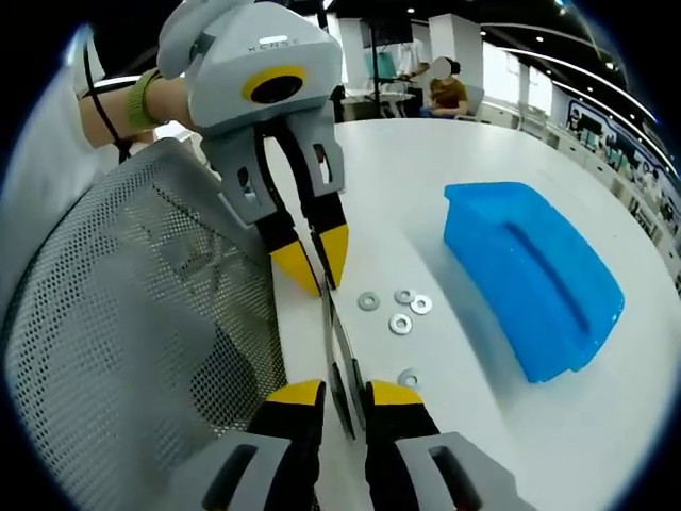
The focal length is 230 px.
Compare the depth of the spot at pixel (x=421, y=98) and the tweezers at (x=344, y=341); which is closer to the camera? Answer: The tweezers at (x=344, y=341) is nearer the lens.
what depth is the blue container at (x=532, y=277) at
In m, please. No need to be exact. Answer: It's roughly 0.09 m from the lens.
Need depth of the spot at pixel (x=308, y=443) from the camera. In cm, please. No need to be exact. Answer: About 5 cm.
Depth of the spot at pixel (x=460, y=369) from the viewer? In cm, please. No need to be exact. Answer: Somewhere near 12 cm.
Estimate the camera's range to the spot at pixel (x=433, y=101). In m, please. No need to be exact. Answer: Approximately 1.54 m.
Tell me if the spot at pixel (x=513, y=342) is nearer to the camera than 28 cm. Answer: yes
